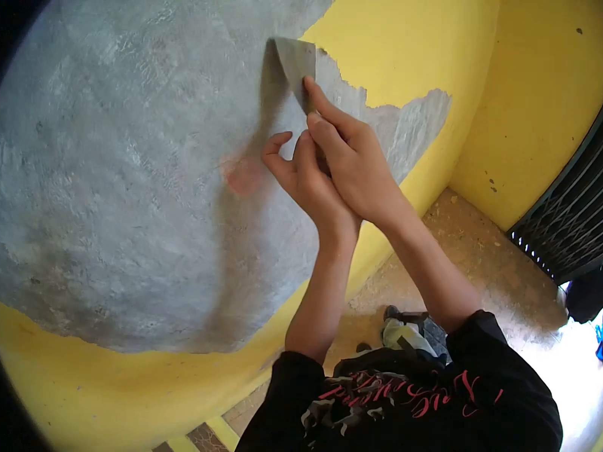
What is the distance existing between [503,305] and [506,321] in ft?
0.40

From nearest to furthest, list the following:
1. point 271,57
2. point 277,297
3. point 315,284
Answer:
point 271,57 → point 315,284 → point 277,297

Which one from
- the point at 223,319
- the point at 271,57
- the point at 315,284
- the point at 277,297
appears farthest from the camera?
the point at 277,297

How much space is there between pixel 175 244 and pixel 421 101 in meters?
0.61

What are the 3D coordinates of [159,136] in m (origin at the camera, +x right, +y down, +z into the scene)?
(-0.131, -0.078, 0.169)

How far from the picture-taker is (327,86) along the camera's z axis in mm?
265

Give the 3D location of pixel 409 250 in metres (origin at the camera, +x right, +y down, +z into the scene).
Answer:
(0.109, 0.026, 0.217)

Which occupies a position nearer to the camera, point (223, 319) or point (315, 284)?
point (315, 284)

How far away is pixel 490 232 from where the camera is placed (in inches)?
54.81

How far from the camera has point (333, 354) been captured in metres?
1.34

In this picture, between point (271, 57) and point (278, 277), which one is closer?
point (271, 57)

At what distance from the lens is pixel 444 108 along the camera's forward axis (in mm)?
599

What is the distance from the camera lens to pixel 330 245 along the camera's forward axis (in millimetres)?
231

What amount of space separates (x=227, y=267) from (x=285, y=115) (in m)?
0.25

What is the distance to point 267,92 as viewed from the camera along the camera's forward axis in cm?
21.8

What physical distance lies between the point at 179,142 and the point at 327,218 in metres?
0.16

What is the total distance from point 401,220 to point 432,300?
135mm

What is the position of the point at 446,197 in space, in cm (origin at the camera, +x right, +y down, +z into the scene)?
(118.8, -23.5, 162.8)

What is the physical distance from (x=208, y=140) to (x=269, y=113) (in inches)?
3.01

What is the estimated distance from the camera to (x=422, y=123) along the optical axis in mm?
552

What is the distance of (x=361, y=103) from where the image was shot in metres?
0.33

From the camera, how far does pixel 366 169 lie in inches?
7.30
